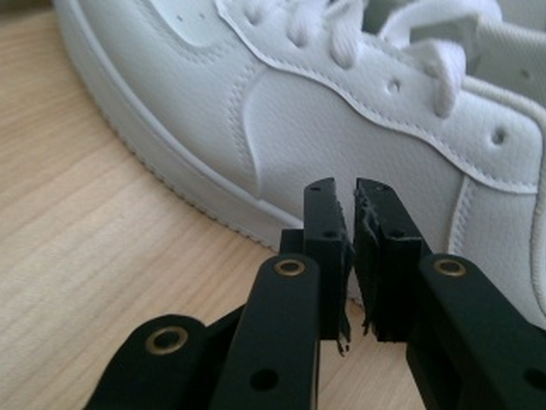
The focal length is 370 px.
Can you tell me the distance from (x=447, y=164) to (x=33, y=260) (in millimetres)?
139

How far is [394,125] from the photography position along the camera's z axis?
0.105 m

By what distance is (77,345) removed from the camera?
130 mm

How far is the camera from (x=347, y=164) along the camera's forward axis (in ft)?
0.374

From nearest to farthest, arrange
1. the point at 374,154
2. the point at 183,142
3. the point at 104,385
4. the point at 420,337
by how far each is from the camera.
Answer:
the point at 104,385, the point at 420,337, the point at 374,154, the point at 183,142

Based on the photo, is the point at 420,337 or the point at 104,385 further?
the point at 420,337

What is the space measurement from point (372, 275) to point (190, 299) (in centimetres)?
8.5

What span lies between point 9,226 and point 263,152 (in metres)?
0.091

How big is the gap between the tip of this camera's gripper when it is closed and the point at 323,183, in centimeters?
1.1

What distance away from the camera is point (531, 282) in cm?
10.6

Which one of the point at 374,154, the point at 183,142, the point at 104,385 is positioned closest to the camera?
the point at 104,385

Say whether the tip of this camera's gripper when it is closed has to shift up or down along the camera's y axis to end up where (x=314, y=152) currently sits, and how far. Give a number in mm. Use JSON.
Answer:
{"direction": "up", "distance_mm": 19}

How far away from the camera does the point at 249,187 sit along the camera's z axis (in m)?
0.136

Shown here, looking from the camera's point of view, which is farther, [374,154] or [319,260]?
[374,154]

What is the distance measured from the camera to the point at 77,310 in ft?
0.437

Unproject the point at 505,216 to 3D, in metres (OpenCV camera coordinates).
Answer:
(0.067, 0.003, 0.100)

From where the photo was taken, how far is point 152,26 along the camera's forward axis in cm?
12.5

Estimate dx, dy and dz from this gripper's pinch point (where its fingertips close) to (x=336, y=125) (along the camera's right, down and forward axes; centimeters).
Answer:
(-0.1, -2.7, 0.4)

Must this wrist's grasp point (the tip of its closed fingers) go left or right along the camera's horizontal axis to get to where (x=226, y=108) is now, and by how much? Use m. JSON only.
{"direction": "left", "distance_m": 0.036}

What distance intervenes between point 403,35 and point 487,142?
0.159ft

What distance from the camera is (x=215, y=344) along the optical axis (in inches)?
2.66

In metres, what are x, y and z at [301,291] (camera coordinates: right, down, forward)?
(0.005, 0.016, 0.067)

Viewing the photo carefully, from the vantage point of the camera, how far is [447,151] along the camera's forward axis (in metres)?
0.100

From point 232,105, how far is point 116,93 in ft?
0.158

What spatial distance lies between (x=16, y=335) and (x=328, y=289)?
0.106m

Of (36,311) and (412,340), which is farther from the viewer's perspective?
(36,311)

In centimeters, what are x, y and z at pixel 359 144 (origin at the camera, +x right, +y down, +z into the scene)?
(2.7, -1.9, 11.3)
